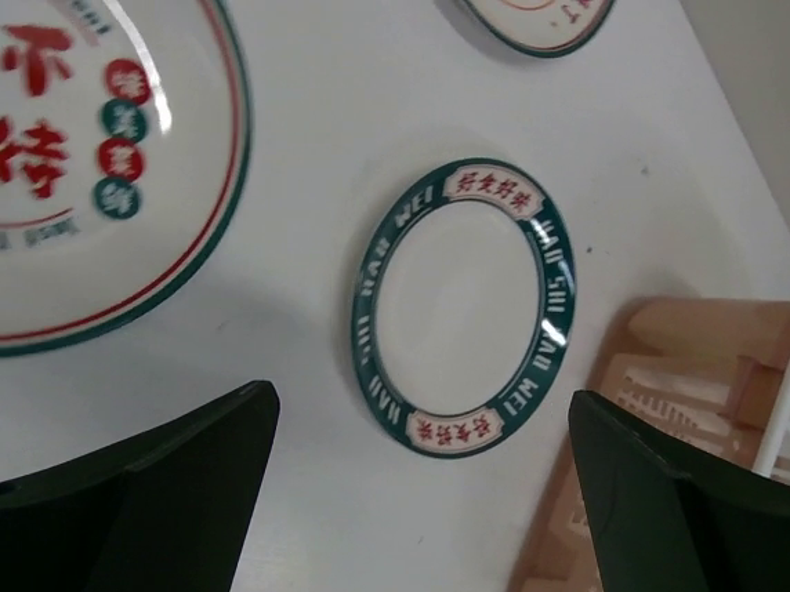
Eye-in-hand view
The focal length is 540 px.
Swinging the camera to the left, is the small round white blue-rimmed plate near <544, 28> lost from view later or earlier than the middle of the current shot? earlier
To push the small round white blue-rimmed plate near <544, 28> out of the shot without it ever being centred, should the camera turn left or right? left
